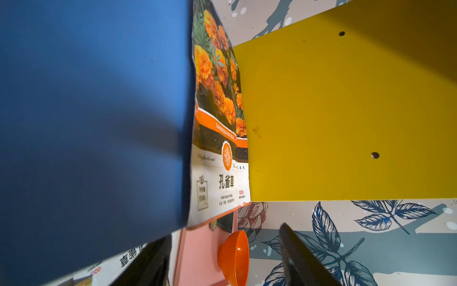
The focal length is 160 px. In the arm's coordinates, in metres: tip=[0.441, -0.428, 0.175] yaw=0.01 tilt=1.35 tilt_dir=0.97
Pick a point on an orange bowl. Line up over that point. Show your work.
Orange bowl: pixel (234, 250)
Where the gripper would land: (210, 230)
Gap right in the picture ~ 0.296 m
Gap up in the picture ~ -0.047 m
Picture right, in the arm's axes = (cos(yaw), sin(yaw)) = (cos(0.01), sin(0.01)) = (1.000, 0.010)
Picture up, in the arm's axes = (-sin(yaw), cos(yaw)) = (-0.010, 1.000)
Move = gap right * picture right + gap up * picture up = 0.296 * (1.000, 0.010) + (-0.047) * (-0.010, 1.000) = (0.296, -0.044) m
New position = tip + move = (0.441, -0.428) + (0.296, -0.044) = (0.737, -0.472) m
Length of the move = sqrt(0.296**2 + (-0.044)**2) = 0.299 m
Lined up before the move (within 0.02 m)? 0.299 >= 0.02, so no
